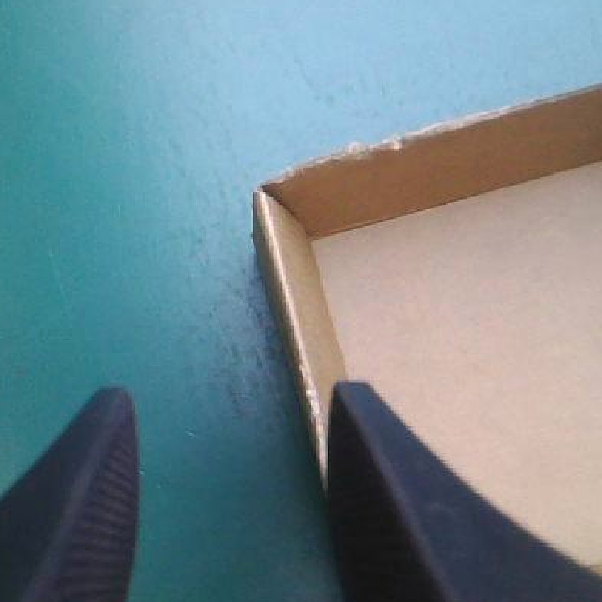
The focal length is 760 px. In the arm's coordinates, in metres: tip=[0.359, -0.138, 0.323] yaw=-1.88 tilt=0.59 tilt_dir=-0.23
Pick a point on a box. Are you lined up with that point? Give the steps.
Box: at (511, 267)
Going straight down, the gripper lands at: (260, 425)
Error right in the image ≈ 0.122 m
Error up in the image ≈ 0.071 m
Image right, in the arm's axes = (cos(yaw), sin(yaw)) = (cos(-1.88), sin(-1.88)) = (-0.304, -0.953)
Image up, in the arm's axes = (-sin(yaw), cos(yaw)) = (0.953, -0.304)
Move = error right · image right + error up · image up = 0.122 · (-0.304, -0.953) + 0.071 · (0.953, -0.304) = (0.031, -0.138) m
Target = tip + move = (0.359, -0.138) + (0.031, -0.138) = (0.390, -0.276) m
Length of the move = √(0.031² + (-0.138)²) = 0.141 m
Lined up (within 0.02 m)? 0.141 ≥ 0.02, so no
